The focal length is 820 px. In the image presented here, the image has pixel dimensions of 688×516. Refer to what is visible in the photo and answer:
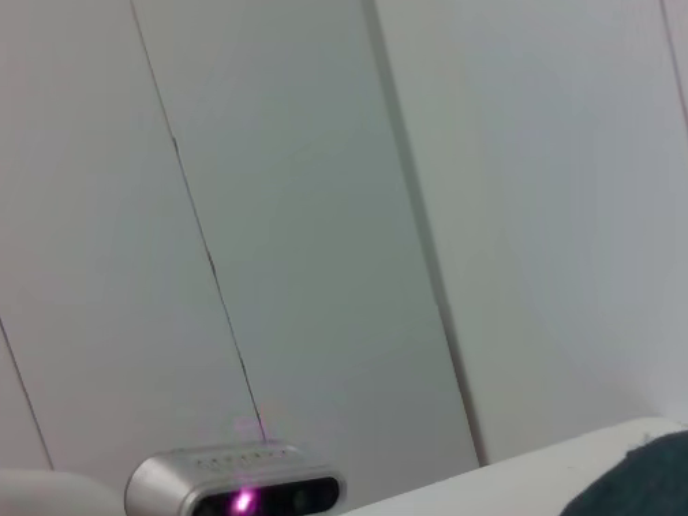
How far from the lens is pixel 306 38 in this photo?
58.24 inches

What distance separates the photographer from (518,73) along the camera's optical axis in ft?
2.845

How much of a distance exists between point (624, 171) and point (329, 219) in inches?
33.71

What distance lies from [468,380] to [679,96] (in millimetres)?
941

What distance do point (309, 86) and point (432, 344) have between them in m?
0.530

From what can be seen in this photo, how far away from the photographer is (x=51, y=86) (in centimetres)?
146.2

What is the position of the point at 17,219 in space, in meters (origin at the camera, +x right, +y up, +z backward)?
(-0.577, 0.068, -1.484)

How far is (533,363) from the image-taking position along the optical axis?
107.7 centimetres

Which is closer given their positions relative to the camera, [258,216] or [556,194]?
[556,194]

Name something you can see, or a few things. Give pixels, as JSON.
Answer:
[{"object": "bag", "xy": [676, 503]}]

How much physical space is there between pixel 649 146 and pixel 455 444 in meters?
1.042

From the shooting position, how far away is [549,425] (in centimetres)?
108.5

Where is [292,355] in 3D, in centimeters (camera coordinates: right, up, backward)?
(-9.6, -18.4, -154.7)

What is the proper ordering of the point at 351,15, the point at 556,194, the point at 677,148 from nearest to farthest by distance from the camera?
the point at 677,148
the point at 556,194
the point at 351,15

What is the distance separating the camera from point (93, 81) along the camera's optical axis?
1467 mm

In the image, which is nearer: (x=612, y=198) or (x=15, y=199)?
(x=612, y=198)

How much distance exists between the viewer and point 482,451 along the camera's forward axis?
153.7 centimetres

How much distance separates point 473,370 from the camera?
56.88 inches
